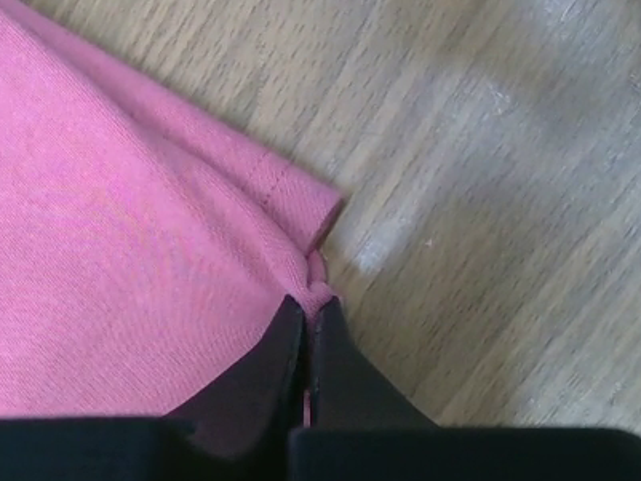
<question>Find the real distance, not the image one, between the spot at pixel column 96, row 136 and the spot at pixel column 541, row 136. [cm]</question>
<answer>About 10.5 centimeters</answer>
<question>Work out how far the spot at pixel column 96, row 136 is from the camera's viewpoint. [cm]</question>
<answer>About 15.4 centimeters</answer>
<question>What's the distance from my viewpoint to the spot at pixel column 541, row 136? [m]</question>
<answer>About 0.139 meters</answer>
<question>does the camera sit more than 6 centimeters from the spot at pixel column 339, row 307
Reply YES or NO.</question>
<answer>YES</answer>
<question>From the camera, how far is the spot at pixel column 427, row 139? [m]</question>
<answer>About 0.145 meters</answer>
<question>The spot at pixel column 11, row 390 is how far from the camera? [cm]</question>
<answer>About 16.4 centimeters</answer>
